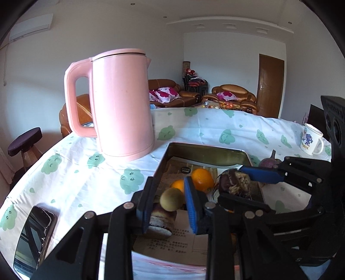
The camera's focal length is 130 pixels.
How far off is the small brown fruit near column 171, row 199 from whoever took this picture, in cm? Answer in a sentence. The camera is separated from the small brown fruit near column 171, row 199 by 11 centimeters.
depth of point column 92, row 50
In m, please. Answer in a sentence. The camera sees point column 92, row 50 at a depth of 1.58 meters.
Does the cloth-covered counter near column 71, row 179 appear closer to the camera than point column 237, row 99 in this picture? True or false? True.
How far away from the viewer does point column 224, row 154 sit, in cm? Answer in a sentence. Point column 224, row 154 lies at roughly 23 centimeters from the camera.
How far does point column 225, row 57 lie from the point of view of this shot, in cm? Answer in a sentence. The depth of point column 225, row 57 is 320 centimeters.
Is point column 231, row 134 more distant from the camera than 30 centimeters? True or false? True.
